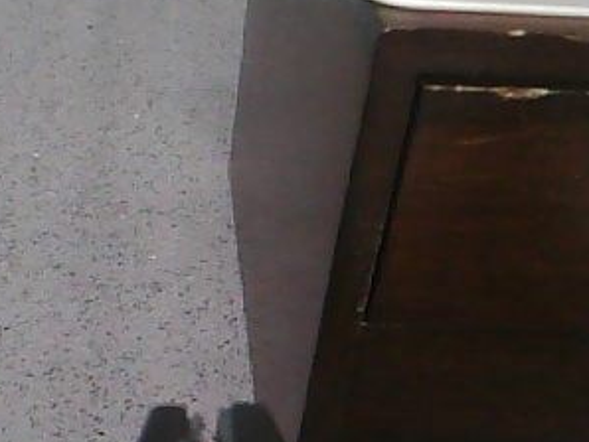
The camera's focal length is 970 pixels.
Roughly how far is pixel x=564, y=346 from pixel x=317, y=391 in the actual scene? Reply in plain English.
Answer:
Roughly 73 mm.
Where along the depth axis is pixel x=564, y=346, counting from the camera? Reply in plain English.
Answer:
Its depth is about 294 mm.
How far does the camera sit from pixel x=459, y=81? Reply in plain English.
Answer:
It's about 237 mm away.
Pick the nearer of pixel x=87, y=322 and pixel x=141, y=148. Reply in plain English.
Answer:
Closer: pixel x=87, y=322
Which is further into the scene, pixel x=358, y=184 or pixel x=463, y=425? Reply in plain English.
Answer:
Pixel x=463, y=425, I'd say.
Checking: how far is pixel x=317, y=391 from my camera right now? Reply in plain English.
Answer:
It's 295 mm away.
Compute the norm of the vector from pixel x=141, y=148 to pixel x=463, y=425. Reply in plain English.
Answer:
~299 mm
